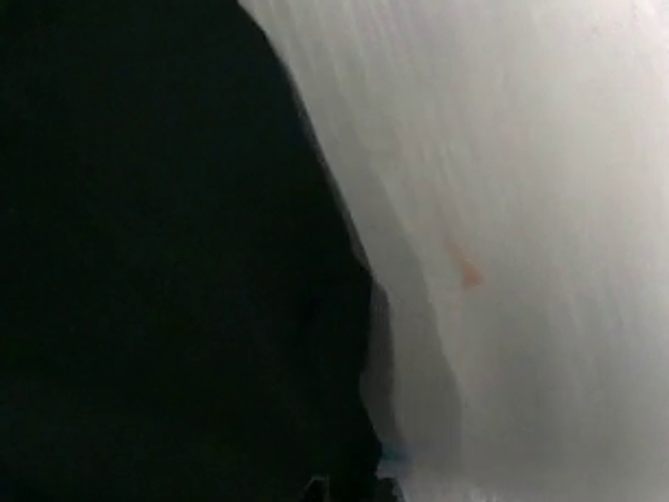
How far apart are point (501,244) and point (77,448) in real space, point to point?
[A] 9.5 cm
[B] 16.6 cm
[A]
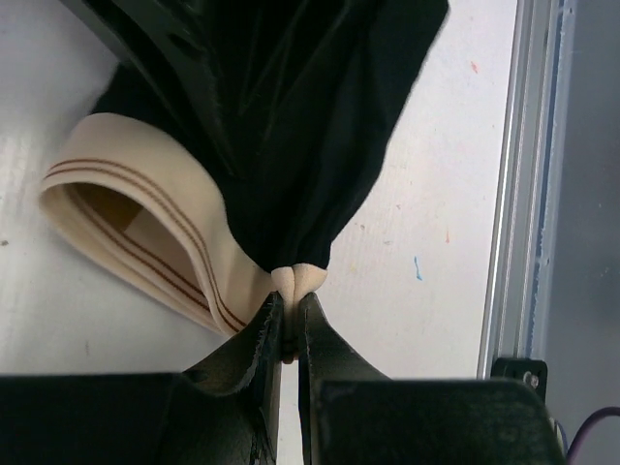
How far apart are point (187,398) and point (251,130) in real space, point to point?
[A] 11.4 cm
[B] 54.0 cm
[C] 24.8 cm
[A]
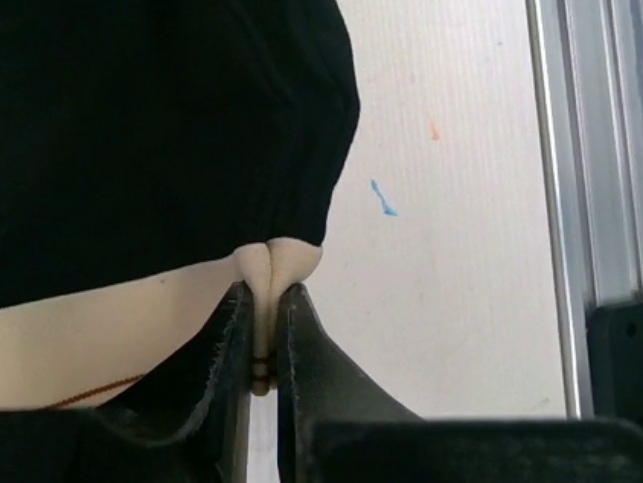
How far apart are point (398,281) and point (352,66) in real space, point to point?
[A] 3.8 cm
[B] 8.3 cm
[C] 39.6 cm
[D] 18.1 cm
[B]
